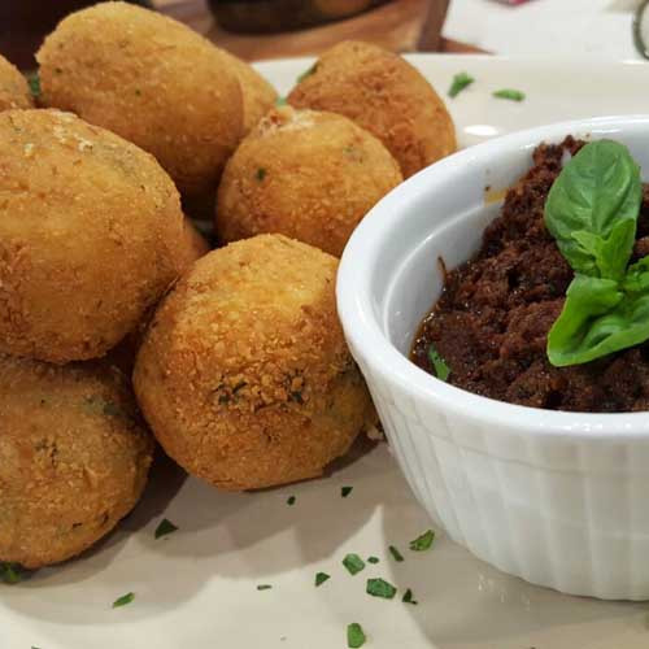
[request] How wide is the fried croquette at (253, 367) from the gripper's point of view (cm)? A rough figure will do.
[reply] 4
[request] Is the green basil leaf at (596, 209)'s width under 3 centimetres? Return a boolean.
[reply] True
